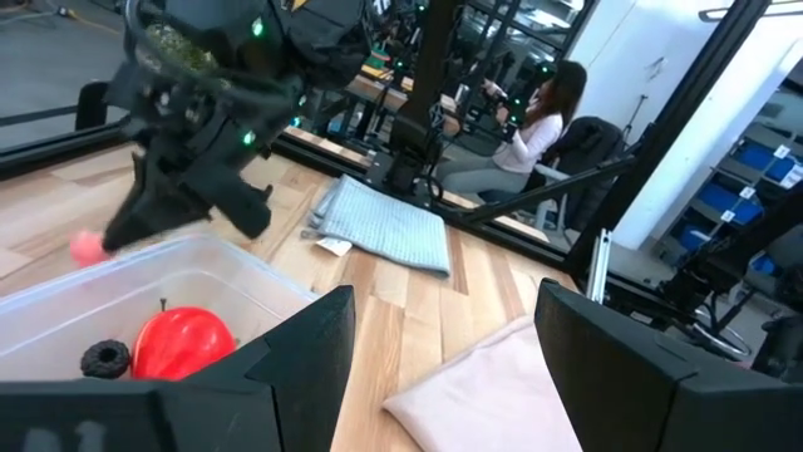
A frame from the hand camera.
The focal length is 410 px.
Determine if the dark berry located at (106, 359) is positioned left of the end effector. yes
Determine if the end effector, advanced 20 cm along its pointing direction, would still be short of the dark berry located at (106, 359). no
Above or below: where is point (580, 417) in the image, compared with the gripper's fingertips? below
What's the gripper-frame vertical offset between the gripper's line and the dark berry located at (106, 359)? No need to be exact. down: 9 cm
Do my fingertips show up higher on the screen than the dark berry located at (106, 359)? yes
